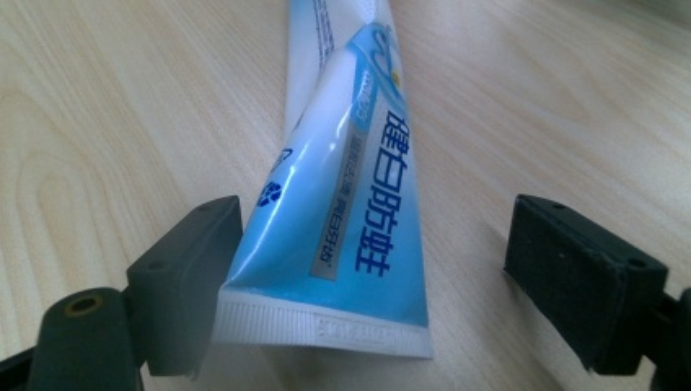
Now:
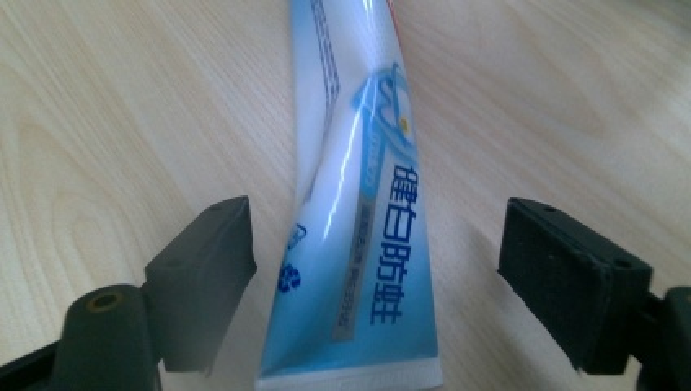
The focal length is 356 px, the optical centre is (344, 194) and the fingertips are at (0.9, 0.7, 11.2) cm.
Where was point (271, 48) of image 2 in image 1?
[268, 37]
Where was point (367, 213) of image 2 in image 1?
[357, 145]
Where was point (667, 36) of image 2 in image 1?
[640, 46]
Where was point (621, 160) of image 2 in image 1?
[608, 143]
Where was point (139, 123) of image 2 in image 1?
[128, 93]
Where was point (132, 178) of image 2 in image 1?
[113, 142]
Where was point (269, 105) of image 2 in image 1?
[263, 83]
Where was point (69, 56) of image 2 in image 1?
[68, 35]
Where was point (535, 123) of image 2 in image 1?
[522, 109]
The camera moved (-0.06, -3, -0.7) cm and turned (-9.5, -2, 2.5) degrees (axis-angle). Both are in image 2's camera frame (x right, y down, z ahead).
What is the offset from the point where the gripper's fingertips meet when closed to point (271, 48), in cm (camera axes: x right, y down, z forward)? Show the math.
In image 1: (268, 37)
Lens distortion: small
With the camera's turn undone = (268, 37) rotated by (9.5, 2, -2.5) degrees = (266, -35)
Disparity in y = -35 − 48 = -83 px
Pixels from centre = -35 − 194 = -229 px
Depth = (focal length × move down − pixels from centre × move ahead) / disparity = (356 × (-3) − (-229) × (-0.7)) / (-83) = (-1068 − 160.3) / (-83) = -1228.3 / (-83) = 14.8 cm
Right of the camera = (x − centre x) × depth / focal length = (271 − 344) × 14.8 / 356 = -3.0 cm
Down from the camera = (y − centre y) × depth / focal length = (48 − 194) × 14.8 / 356 = -6.1 cm
From the fingertips = (right, down, depth) − fingertips = (-3.0, -6.1, 14.8) − (0.9, 0.7, 11.2) = (-3.9, -6.8, 3.6) cm
Between the fingers? no
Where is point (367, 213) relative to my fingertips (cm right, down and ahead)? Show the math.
In image 1: (357, 145)
Lens distortion: small
With the camera's turn undone = (357, 145) rotated by (9.5, 2, -2.5) degrees = (367, 82)
Disparity in y = 82 − 213 = -131 px
Pixels from centre = 82 − 194 = -112 px
Depth = (focal length × move down − pixels from centre × move ahead) / disparity = (356 × (-3) − (-112) × (-0.7)) / (-131) = (-1068 − 78.4) / (-131) = -1146.4 / (-131) = 8.8 cm
Right of the camera = (x − centre x) × depth / focal length = (367 − 344) × 8.8 / 356 = 0.6 cm
Down from the camera = (y − centre y) × depth / focal length = (213 − 194) × 8.8 / 356 = 0.5 cm
From the fingertips = (right, down, depth) − fingertips = (0.6, 0.5, 8.8) − (0.9, 0.7, 11.2) = (-0.3, -0.2, -2.4) cm
Between the fingers? yes
